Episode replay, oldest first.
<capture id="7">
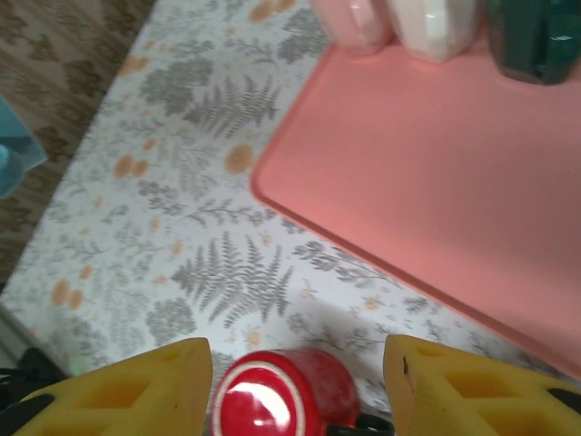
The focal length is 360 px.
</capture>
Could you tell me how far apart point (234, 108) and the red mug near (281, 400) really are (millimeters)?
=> 359 millimeters
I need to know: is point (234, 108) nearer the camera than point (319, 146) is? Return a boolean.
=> False
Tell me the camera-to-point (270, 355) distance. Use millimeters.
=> 243 millimeters
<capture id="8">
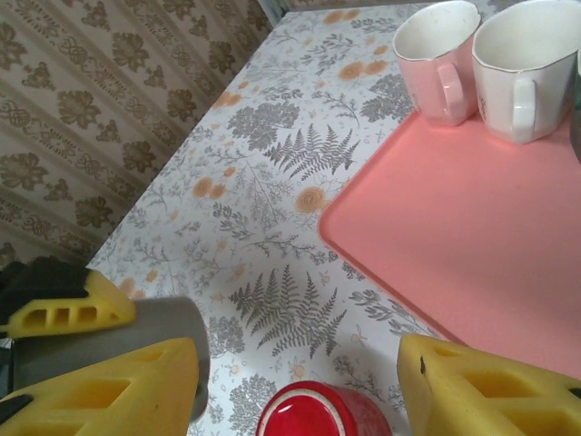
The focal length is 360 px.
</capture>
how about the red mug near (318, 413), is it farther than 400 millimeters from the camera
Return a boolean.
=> False
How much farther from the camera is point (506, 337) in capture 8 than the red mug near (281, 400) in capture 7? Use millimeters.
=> 63 millimeters
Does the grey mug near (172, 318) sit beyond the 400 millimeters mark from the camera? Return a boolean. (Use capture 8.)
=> False
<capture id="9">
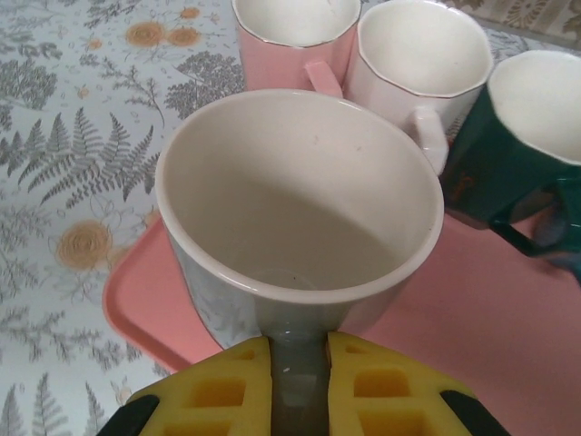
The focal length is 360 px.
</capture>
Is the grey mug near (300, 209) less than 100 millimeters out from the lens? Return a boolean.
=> False
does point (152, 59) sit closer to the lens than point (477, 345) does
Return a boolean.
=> False
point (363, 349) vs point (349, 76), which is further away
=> Point (349, 76)
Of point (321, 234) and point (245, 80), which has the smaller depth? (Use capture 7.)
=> Point (321, 234)
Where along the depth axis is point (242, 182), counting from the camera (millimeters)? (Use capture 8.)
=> 549 millimeters
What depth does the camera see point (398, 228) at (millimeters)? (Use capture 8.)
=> 382 millimeters
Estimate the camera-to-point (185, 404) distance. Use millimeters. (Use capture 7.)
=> 74 millimeters
